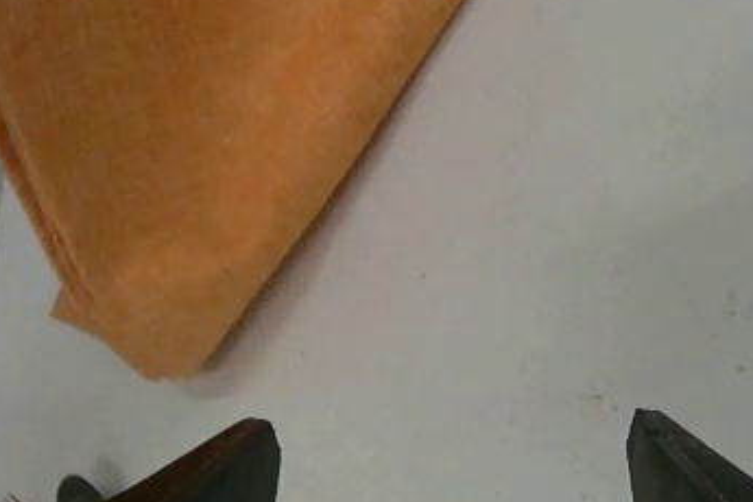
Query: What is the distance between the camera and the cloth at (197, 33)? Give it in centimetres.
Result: Approximately 37.0 cm.
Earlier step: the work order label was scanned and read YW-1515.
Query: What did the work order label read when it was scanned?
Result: YW-1515
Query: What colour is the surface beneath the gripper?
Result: Greyish white
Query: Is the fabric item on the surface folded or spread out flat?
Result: It is folded.
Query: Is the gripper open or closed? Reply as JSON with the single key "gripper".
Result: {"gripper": "open"}
